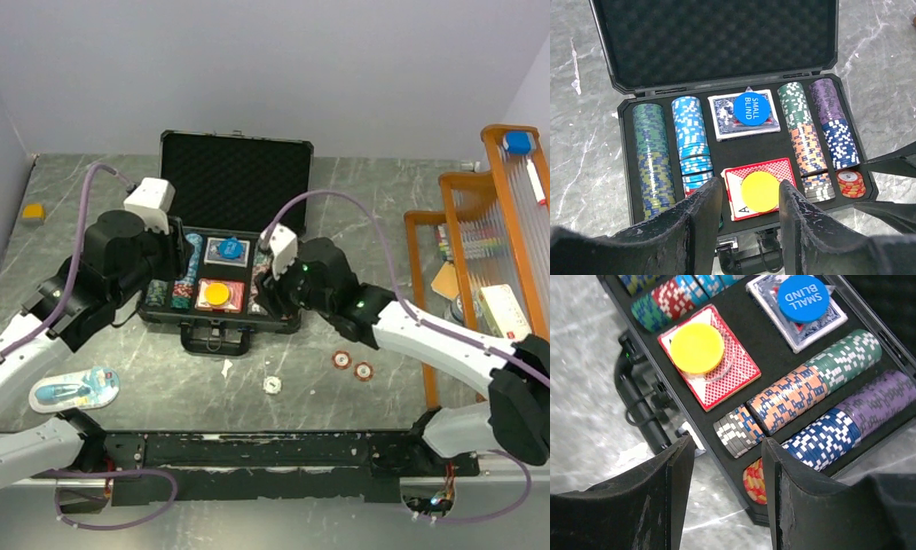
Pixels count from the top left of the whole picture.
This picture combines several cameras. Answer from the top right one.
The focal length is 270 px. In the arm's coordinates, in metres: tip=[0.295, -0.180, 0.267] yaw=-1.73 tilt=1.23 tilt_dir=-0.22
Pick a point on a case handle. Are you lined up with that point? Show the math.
Case handle: pixel (760, 257)
Where the gripper would land if it went straight down: (726, 221)
Error right in the picture ≈ 0.047 m
Error up in the picture ≈ -0.048 m
Picture right, in the arm's axes = (cos(yaw), sin(yaw)) = (cos(-1.73), sin(-1.73)) = (-0.159, -0.987)
Picture up, in the arm's axes = (-sin(yaw), cos(yaw)) = (0.987, -0.159)
Move = error right × picture right + error up × picture up = 0.047 × (-0.159, -0.987) + (-0.048) × (0.987, -0.159) = (-0.055, -0.039) m
Goal = tip + move = (0.295, -0.180) + (-0.055, -0.039) = (0.240, -0.219) m
Distance to move = √((-0.055)² + (-0.039)²) = 0.067 m
Lined up (within 0.02 m)? 0.067 ≥ 0.02, so no
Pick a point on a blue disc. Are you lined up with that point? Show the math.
Blue disc: pixel (751, 108)
Where the gripper would land if it went straight down: (726, 221)
Error right in the picture ≈ 0.022 m
Error up in the picture ≈ 0.142 m
Picture right, in the arm's axes = (cos(yaw), sin(yaw)) = (cos(-1.73), sin(-1.73)) = (-0.159, -0.987)
Picture up, in the arm's axes = (-sin(yaw), cos(yaw)) = (0.987, -0.159)
Move = error right × picture right + error up × picture up = 0.022 × (-0.159, -0.987) + 0.142 × (0.987, -0.159) = (0.137, -0.044) m
Goal = tip + move = (0.295, -0.180) + (0.137, -0.044) = (0.432, -0.224) m
Distance to move = √(0.137² + (-0.044)²) = 0.144 m
Lined up (within 0.02 m)? 0.144 ≥ 0.02, so no
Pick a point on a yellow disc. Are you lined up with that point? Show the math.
Yellow disc: pixel (759, 192)
Where the gripper would land if it went straight down: (726, 221)
Error right in the picture ≈ 0.035 m
Error up in the picture ≈ 0.030 m
Picture right, in the arm's axes = (cos(yaw), sin(yaw)) = (cos(-1.73), sin(-1.73)) = (-0.159, -0.987)
Picture up, in the arm's axes = (-sin(yaw), cos(yaw)) = (0.987, -0.159)
Move = error right × picture right + error up × picture up = 0.035 × (-0.159, -0.987) + 0.030 × (0.987, -0.159) = (0.024, -0.039) m
Goal = tip + move = (0.295, -0.180) + (0.024, -0.039) = (0.319, -0.219) m
Distance to move = √(0.024² + (-0.039)²) = 0.046 m
Lined up (within 0.02 m)? 0.046 ≥ 0.02, so no
